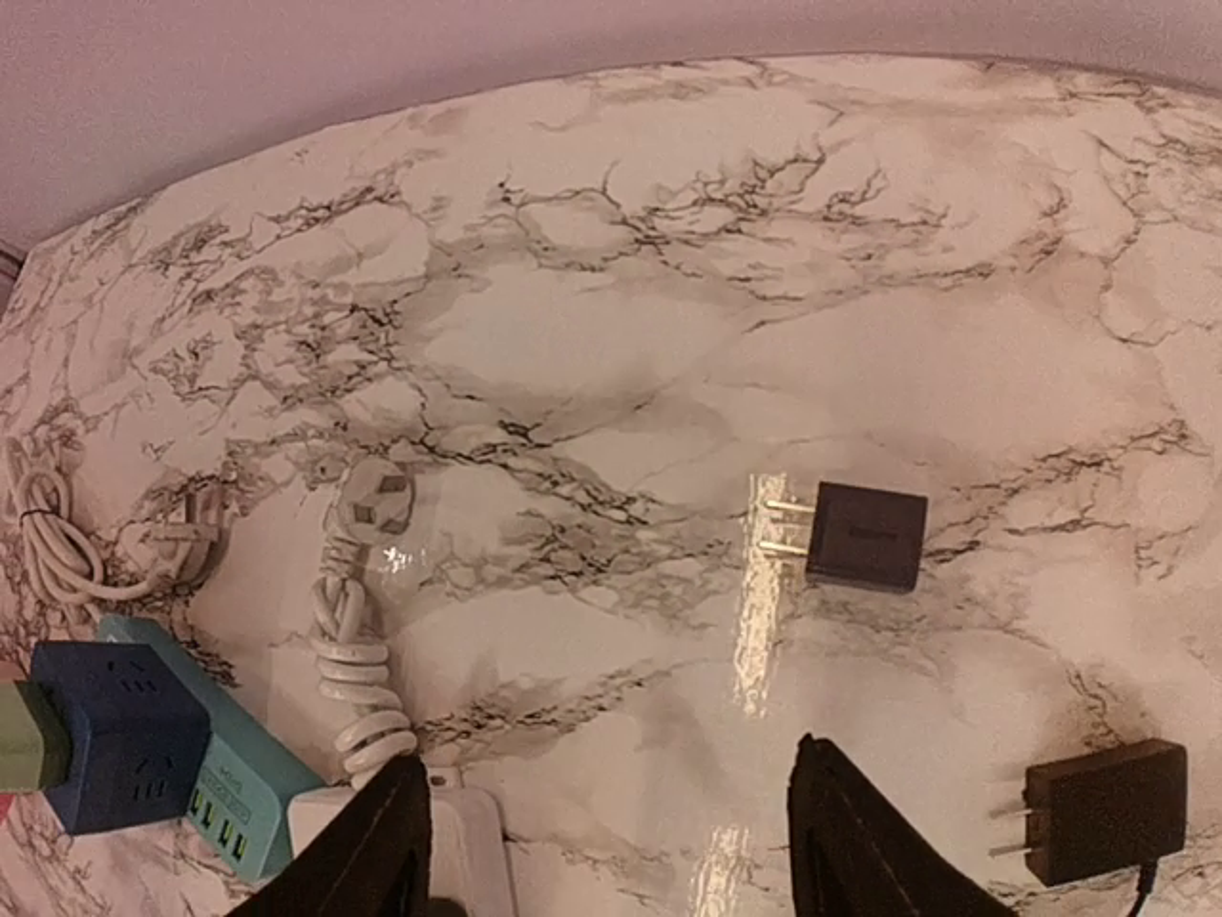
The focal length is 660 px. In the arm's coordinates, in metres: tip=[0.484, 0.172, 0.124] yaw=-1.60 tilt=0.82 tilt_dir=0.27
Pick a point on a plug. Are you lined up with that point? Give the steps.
Plug: at (867, 533)
Where the gripper would land if lowered straight down: (709, 722)
Error right in the image ≈ 0.051 m
Error up in the image ≈ 0.053 m
Image right, in the arm's axes = (cos(yaw), sin(yaw)) = (cos(-1.60), sin(-1.60)) = (-0.029, -1.000)
Image up, in the arm's axes = (-sin(yaw), cos(yaw)) = (1.000, -0.029)
Move = error right × image right + error up × image up = 0.051 × (-0.029, -1.000) + 0.053 × (1.000, -0.029) = (0.052, -0.053) m
Target = tip + move = (0.484, 0.172) + (0.052, -0.053) = (0.536, 0.119) m
Distance to move = √(0.052² + (-0.053)²) = 0.074 m
Lined up (within 0.02 m)? 0.074 ≥ 0.02, so no
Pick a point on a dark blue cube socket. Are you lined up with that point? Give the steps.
Dark blue cube socket: at (138, 726)
Where the gripper would land if lowered straight down: (709, 722)
Error right in the image ≈ -0.194 m
Error up in the image ≈ -0.015 m
Image right, in the arm's axes = (cos(yaw), sin(yaw)) = (cos(-1.60), sin(-1.60)) = (-0.029, -1.000)
Image up, in the arm's axes = (-sin(yaw), cos(yaw)) = (1.000, -0.029)
Move = error right × image right + error up × image up = -0.194 × (-0.029, -1.000) + (-0.015) × (1.000, -0.029) = (-0.009, 0.194) m
Target = tip + move = (0.484, 0.172) + (-0.009, 0.194) = (0.475, 0.366) m
Distance to move = √((-0.009)² + 0.194²) = 0.194 m
Lined up (within 0.02 m)? 0.194 ≥ 0.02, so no
